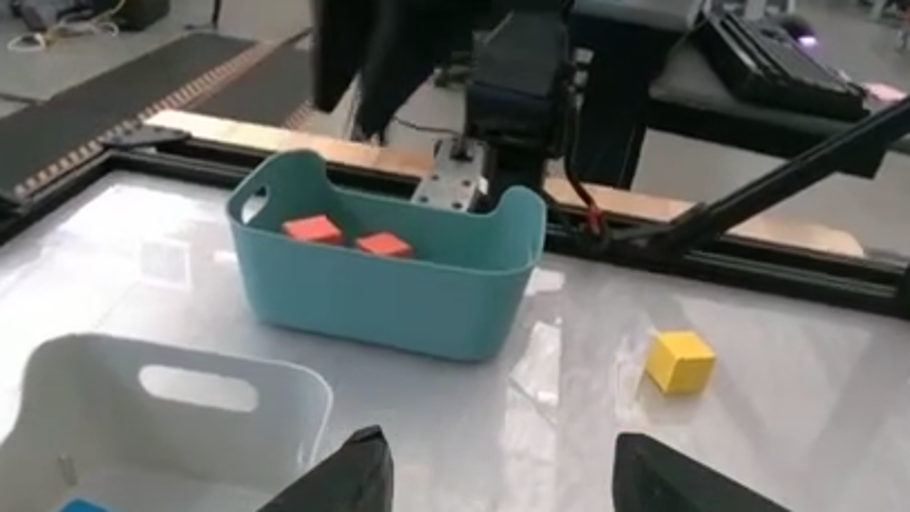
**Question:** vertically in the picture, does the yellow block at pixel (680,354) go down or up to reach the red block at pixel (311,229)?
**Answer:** Up

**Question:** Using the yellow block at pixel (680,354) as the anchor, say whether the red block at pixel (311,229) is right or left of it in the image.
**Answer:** Left

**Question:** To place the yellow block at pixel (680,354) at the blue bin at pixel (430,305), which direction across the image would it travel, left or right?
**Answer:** Left

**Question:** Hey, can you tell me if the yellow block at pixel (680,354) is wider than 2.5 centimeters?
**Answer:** Yes

